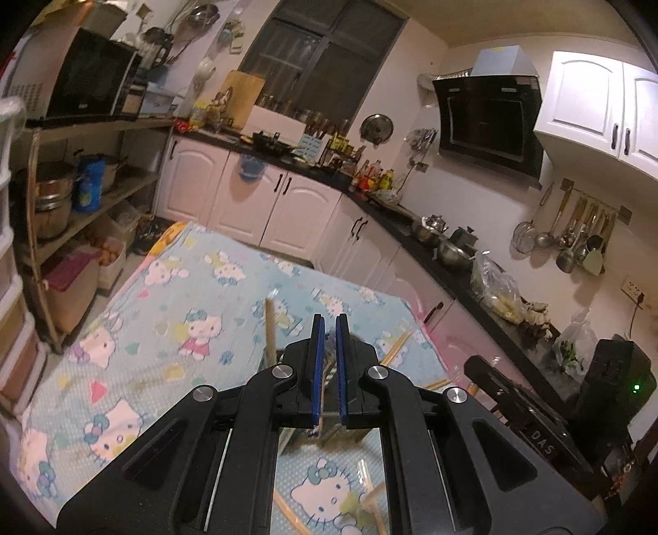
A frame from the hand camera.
How long would a straight line from the surface at (274, 184) to the surface at (521, 360) be?
(A) 845.0 cm (B) 482.7 cm (C) 157.5 cm (D) 275.8 cm
C

quick q: the surface at (274, 184) under 310 cm from the cam?
(A) Yes (B) No
A

Length of the straight line joining the surface at (296, 286) and the surface at (381, 222)?
(A) 141.3 cm (B) 35.4 cm (C) 70.7 cm
C

